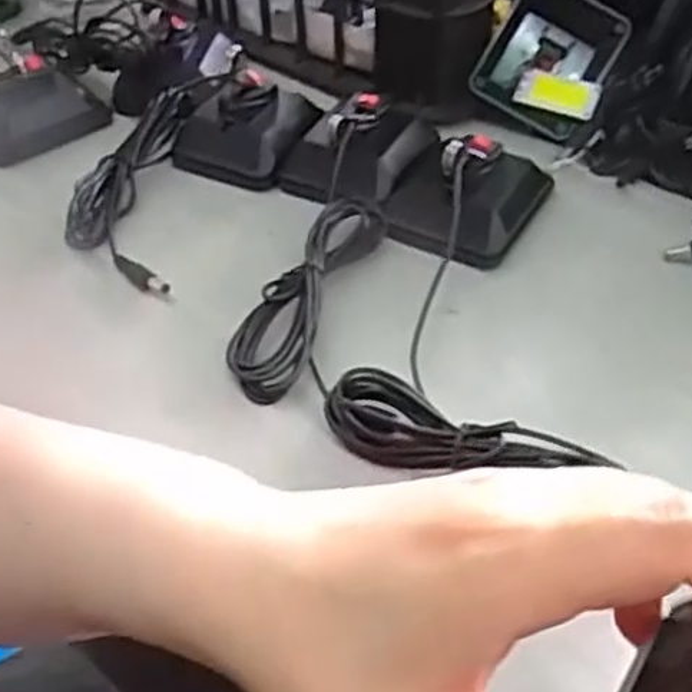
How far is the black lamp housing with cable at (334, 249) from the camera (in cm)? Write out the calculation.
Opposite edges: (391, 107), (241, 391)
True size ≈ 15.6 cm
Apparent size = sqrt((391 - 241)^2 + (391 - 107)^2) = 321 px
Focal length ≈ 920 px
Depth = focal length * true size / apparent size = 920 * 15.6 / 321 = 44.7 cm
